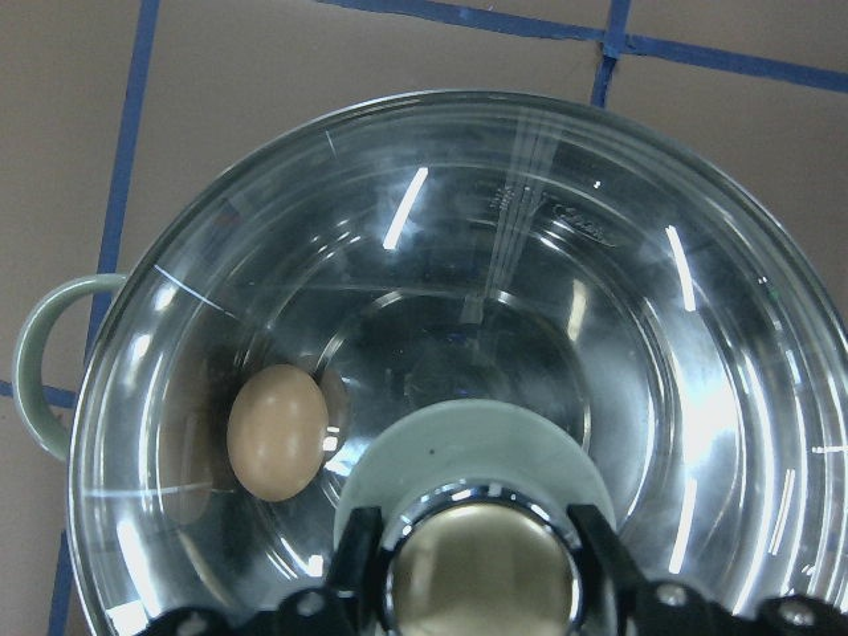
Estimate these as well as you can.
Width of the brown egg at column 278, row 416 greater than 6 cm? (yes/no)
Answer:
no
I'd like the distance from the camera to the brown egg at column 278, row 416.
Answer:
25.6 cm.
